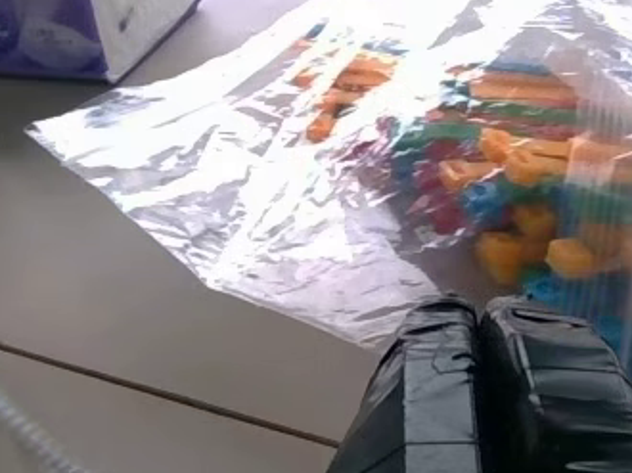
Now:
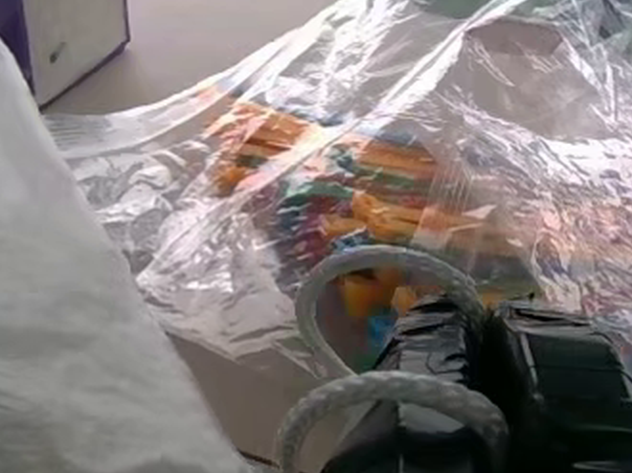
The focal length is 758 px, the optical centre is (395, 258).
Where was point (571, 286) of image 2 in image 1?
out of view
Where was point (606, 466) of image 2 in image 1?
on the gripper
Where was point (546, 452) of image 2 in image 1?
on the gripper
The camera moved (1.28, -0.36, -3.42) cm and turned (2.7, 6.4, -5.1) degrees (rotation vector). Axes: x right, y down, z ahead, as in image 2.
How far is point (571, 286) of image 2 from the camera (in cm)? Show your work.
Same point in image 1: out of view, so can't triangulate
Depth ≈ 18.2 cm
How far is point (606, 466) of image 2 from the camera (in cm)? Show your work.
Same point in image 1: it moves with the camera, so can't triangulate
Depth ≈ 6.1 cm
